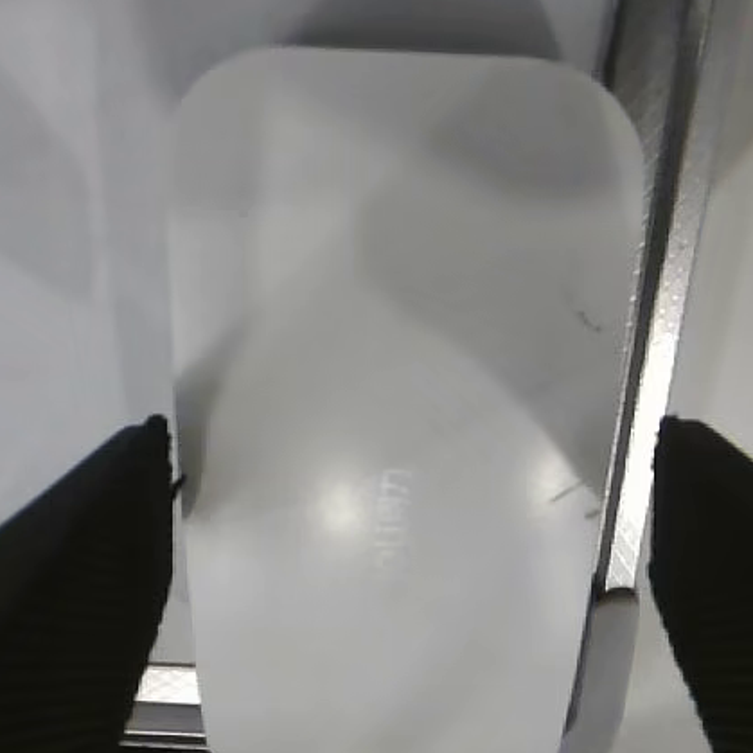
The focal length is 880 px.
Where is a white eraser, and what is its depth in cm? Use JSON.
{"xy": [403, 403], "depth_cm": 12.3}
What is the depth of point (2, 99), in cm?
14.0
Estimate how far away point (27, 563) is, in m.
0.083
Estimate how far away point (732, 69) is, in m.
0.142
